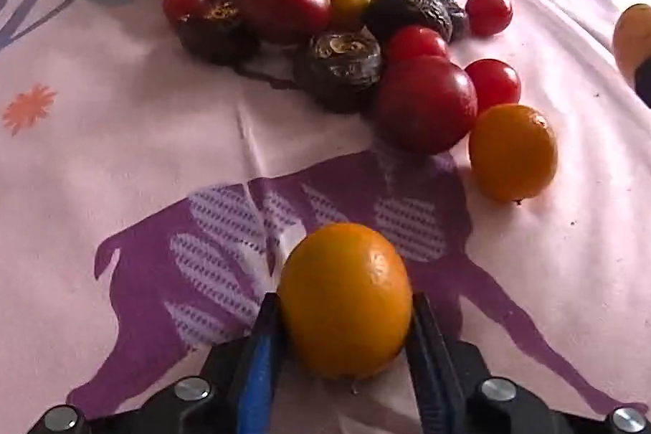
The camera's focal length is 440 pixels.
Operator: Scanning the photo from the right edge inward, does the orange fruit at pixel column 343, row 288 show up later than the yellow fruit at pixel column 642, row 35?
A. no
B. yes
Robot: B
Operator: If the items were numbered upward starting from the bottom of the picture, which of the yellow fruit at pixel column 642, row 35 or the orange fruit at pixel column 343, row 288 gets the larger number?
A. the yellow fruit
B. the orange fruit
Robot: A
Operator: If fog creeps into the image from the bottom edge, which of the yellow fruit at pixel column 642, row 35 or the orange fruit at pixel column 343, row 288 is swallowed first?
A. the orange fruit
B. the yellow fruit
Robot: A
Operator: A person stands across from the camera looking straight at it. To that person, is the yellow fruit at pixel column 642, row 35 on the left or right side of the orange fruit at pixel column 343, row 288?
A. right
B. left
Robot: B
